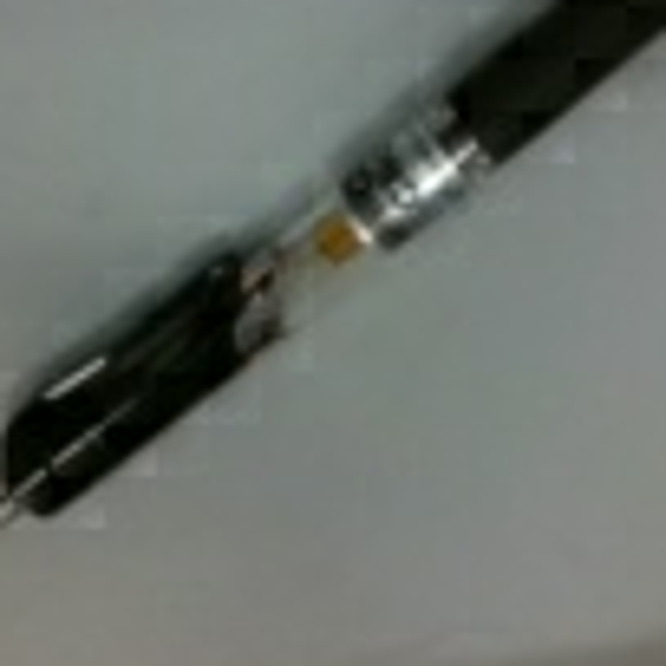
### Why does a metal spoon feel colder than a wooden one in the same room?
Metal conducts heat away from your hand faster than wood does.

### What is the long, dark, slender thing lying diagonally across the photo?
It looks like a black pen

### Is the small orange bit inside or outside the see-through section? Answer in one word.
Inside

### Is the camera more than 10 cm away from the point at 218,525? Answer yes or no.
yes

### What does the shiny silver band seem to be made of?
Metal, or metal-look plastic

